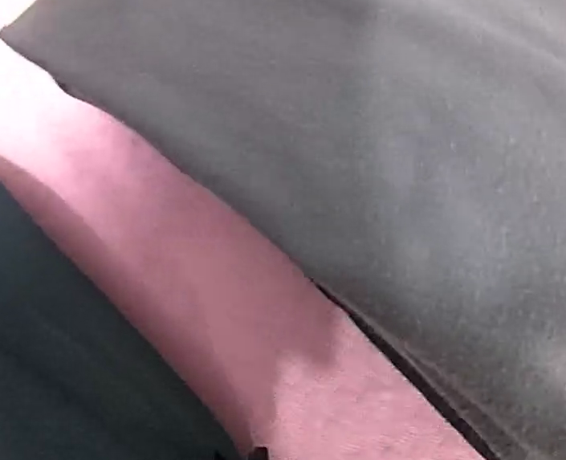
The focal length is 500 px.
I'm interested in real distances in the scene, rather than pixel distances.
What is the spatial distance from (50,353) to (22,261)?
0.027 meters

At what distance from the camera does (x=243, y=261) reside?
0.401 feet

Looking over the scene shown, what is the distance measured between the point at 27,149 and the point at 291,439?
0.375 feet

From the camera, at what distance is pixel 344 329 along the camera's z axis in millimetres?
116

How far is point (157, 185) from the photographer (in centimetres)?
13.1

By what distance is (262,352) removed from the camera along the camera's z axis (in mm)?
113

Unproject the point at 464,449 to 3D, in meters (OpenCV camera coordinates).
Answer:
(0.045, 0.050, 0.104)

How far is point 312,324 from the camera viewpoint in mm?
116

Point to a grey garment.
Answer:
(491, 176)

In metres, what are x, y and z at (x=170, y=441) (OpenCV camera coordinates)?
(-0.026, 0.048, 0.104)

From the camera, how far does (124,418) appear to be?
0.106m

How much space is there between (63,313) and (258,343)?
0.050 metres

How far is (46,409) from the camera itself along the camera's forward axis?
4.14 inches

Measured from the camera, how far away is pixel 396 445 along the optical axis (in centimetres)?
10.4

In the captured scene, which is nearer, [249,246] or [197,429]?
[197,429]
